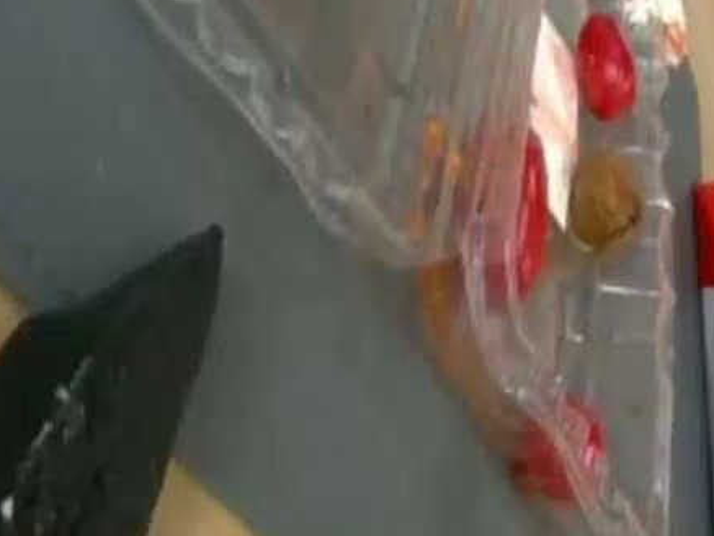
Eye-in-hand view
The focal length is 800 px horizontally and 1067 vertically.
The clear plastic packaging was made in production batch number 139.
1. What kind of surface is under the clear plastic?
It is a flat, plain grey surface, with a light tan area showing at the edges.
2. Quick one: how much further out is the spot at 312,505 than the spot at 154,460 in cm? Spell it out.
three centimetres
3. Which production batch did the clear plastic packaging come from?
It came from production batch 139.
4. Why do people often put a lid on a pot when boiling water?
A lid keeps the heat in, so the water boils faster.
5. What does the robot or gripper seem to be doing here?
Handling small tomato-like items and clear plastic packaging
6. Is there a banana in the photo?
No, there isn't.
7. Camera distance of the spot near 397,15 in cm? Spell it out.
nineteen centimetres
